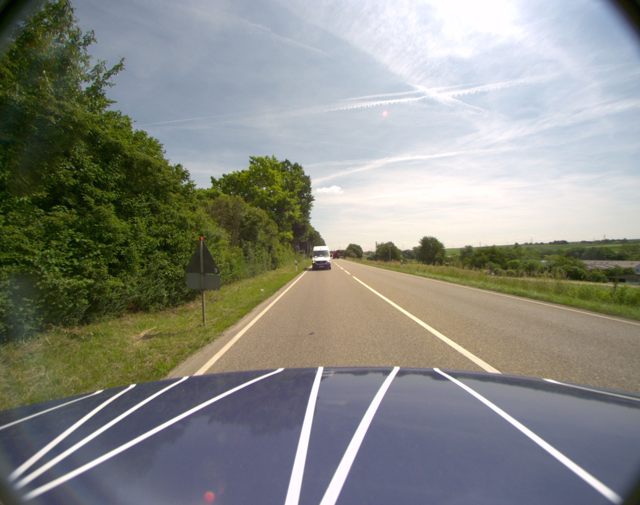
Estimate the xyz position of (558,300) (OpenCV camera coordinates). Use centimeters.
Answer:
(758, 145, 719)

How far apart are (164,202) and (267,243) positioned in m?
12.6

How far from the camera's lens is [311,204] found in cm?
4835

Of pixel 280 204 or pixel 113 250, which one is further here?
pixel 280 204

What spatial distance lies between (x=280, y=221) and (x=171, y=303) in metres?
32.6

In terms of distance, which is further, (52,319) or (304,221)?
(304,221)

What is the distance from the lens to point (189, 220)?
31.4ft

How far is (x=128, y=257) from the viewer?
6.14 m

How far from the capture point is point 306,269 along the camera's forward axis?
25965 millimetres

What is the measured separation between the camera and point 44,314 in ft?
14.2

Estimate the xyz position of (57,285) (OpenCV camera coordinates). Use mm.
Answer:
(-5264, 604, 4490)

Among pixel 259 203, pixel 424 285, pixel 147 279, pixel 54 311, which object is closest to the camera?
pixel 54 311

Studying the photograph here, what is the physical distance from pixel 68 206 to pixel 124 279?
82.7 inches

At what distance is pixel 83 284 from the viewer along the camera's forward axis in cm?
479

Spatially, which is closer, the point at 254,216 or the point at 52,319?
the point at 52,319

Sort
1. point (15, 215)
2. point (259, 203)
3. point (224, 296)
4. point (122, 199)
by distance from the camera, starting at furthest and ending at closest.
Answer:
point (259, 203), point (224, 296), point (122, 199), point (15, 215)

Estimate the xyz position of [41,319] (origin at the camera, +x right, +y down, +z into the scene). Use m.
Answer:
(-5.35, 1.23, 4.29)

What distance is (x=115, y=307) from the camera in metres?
5.75

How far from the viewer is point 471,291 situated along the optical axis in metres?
9.72

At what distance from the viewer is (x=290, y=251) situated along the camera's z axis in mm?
35942

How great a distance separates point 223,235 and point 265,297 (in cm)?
416

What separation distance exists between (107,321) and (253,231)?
1149 cm

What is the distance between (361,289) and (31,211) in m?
9.97
